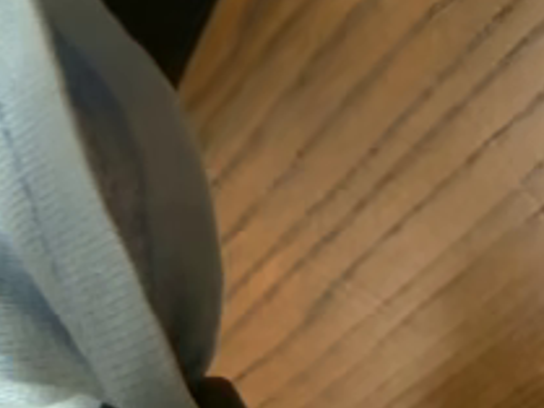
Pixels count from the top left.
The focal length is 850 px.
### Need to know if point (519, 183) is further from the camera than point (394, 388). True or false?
False.

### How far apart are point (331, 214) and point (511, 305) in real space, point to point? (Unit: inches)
They're about 1.9 inches apart.

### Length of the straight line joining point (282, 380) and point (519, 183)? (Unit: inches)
3.2 inches or so.

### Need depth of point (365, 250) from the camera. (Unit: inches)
It's 8.4 inches away.

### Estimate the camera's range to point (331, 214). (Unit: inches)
The camera is 8.2 inches from point (331, 214).

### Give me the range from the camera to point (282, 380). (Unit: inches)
Roughly 9.2 inches from the viewpoint.

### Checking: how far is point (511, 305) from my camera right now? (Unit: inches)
Maybe 8.5 inches.

